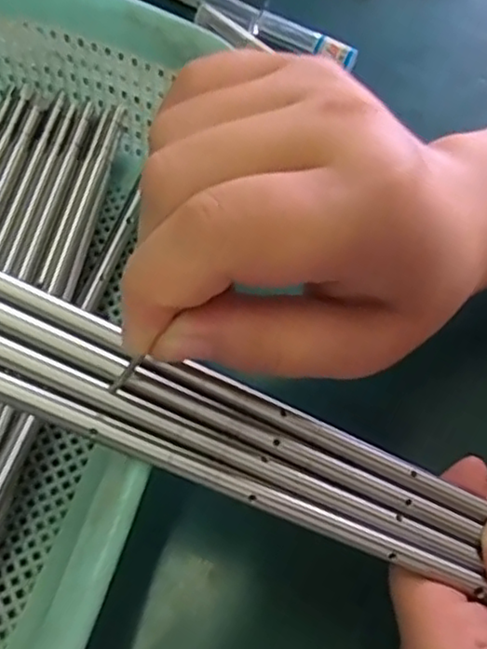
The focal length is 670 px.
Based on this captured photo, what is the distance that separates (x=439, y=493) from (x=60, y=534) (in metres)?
0.138

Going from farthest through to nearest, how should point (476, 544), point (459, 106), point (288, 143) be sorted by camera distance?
point (459, 106)
point (476, 544)
point (288, 143)

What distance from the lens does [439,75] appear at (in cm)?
36.3

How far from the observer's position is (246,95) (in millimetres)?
160

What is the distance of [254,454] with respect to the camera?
195mm

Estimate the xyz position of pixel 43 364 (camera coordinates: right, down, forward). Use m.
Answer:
(-0.053, 0.011, 0.181)

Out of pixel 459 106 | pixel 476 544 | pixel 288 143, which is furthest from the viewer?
pixel 459 106

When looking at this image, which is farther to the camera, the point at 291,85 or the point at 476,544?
the point at 476,544

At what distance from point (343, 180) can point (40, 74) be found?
0.208 meters

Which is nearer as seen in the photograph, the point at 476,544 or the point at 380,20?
the point at 476,544

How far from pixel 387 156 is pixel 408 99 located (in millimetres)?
244

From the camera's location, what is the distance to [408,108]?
362mm

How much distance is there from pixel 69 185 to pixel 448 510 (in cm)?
19.3

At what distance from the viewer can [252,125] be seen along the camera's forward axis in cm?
14.9

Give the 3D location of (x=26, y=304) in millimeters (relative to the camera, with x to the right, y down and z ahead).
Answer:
(-59, -5, 185)

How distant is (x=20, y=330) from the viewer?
182mm

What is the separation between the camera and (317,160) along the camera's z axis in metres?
0.143

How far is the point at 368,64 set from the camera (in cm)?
36.8

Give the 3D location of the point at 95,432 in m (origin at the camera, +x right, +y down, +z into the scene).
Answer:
(-0.039, 0.029, 0.180)

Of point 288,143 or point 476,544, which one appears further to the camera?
point 476,544

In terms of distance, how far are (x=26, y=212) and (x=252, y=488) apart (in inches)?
6.07

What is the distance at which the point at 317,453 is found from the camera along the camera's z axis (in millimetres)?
203

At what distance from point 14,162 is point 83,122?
0.034 metres
